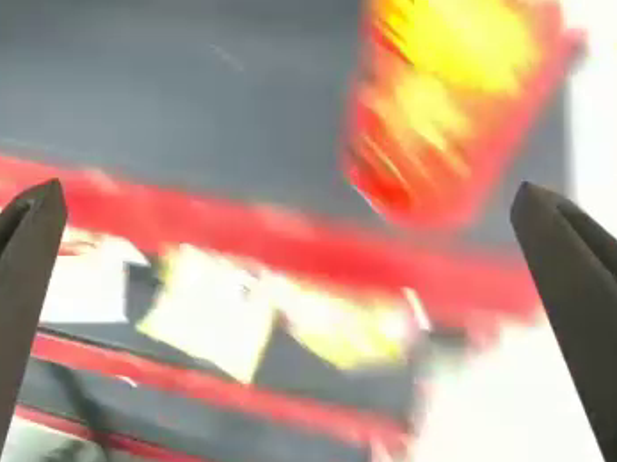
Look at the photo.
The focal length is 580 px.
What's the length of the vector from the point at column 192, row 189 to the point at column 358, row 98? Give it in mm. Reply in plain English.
Straight-line distance, the point at column 192, row 189 to the point at column 358, row 98: 114mm.
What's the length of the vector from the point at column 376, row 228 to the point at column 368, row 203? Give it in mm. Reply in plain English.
Straight-line distance, the point at column 376, row 228 to the point at column 368, row 203: 14mm.
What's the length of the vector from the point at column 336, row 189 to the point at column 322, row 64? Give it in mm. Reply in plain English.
Straight-line distance, the point at column 336, row 189 to the point at column 322, row 64: 92mm.
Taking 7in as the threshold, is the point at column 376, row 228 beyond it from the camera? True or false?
true
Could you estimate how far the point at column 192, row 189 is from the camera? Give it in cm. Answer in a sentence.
Looking through the camera, the point at column 192, row 189 is about 31.3cm away.
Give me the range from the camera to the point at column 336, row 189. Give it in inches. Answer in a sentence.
Seen from the camera, the point at column 336, row 189 lies at a depth of 12.5in.
